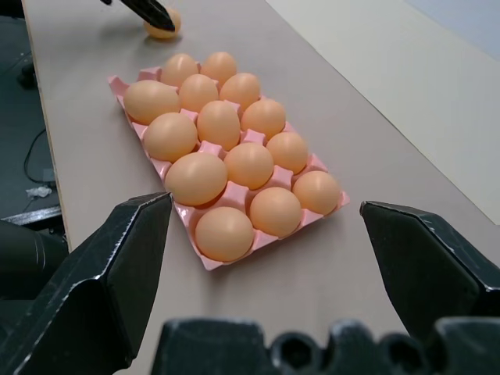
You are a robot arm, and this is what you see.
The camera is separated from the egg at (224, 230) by 21.1 cm.
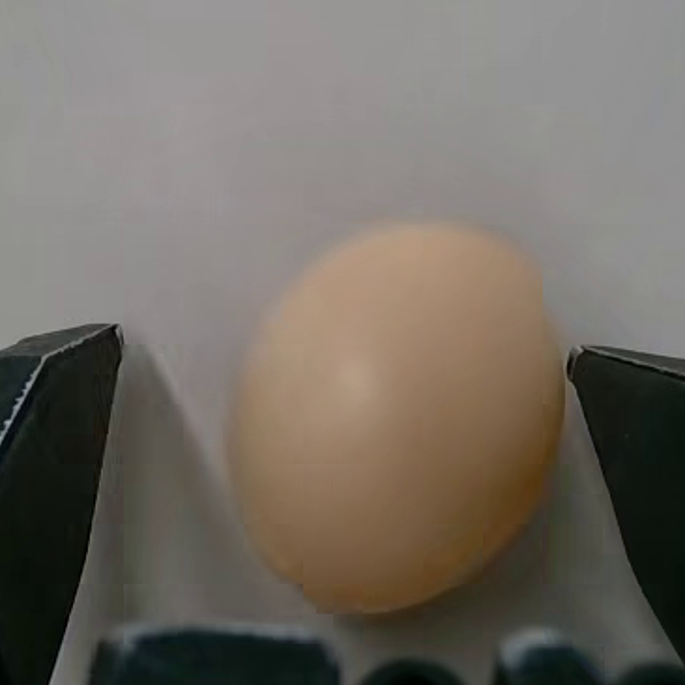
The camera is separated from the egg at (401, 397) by 8.1 cm.
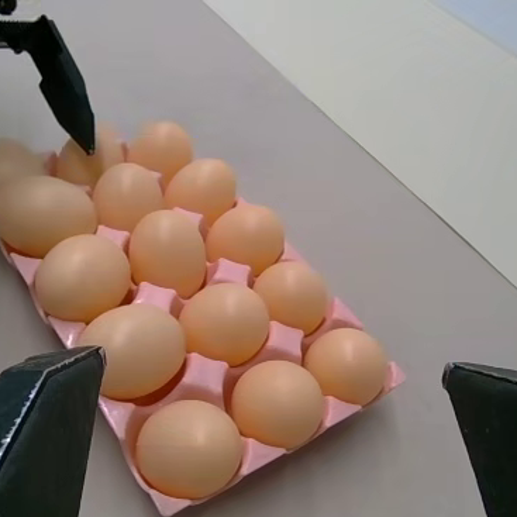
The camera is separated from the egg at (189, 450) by 21.1 cm.
